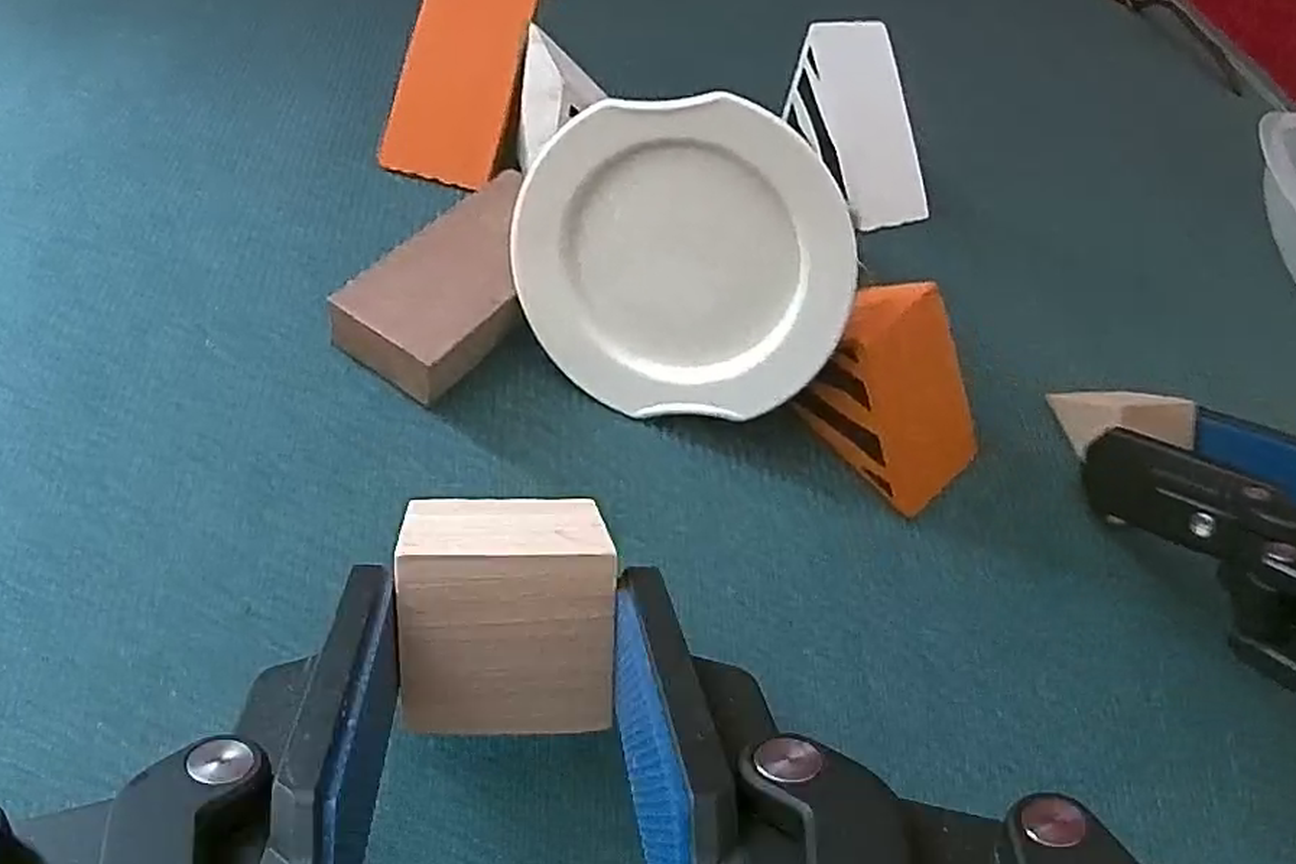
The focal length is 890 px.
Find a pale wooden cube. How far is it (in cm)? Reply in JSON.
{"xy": [504, 611], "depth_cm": 11.5}
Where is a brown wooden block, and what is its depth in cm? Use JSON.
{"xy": [424, 321], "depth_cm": 17.2}
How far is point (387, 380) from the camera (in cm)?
17.6
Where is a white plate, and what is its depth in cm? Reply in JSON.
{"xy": [681, 263], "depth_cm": 16.8}
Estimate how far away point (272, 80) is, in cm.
25.1
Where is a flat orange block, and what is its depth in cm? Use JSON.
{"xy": [458, 74], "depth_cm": 21.9}
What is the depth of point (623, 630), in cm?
10.9
